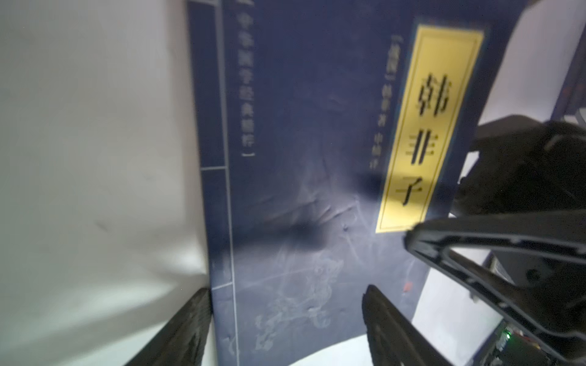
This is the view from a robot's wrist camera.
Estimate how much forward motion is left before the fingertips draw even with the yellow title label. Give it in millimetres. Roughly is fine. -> 37 mm
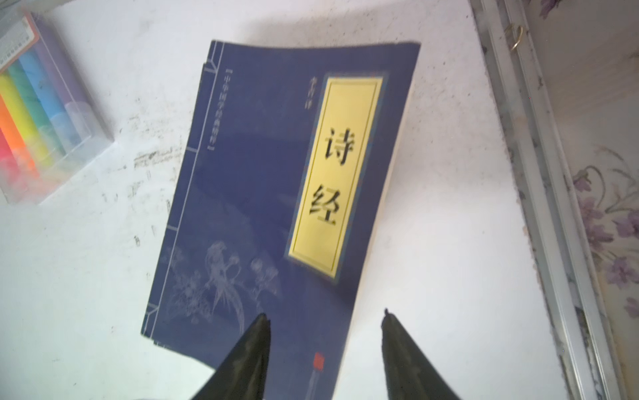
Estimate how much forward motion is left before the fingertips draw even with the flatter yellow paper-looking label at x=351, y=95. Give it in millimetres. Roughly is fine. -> 58 mm
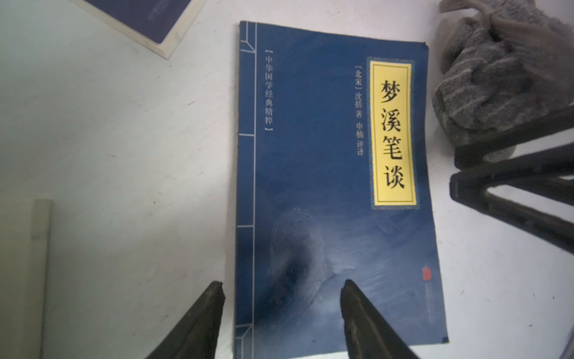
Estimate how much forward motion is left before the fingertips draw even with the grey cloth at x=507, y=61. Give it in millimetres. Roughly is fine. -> 88 mm
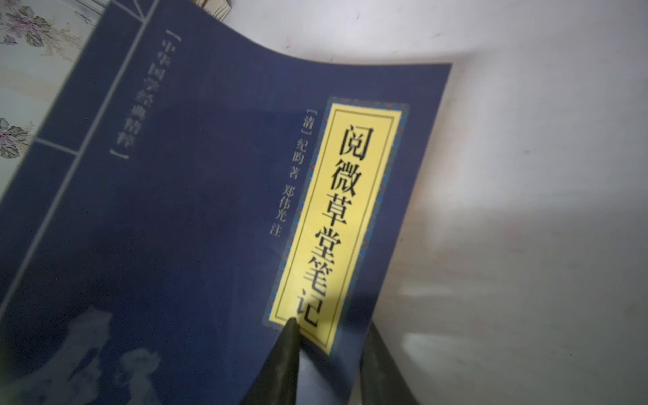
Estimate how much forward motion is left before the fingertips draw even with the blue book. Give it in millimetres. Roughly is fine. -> 24 mm
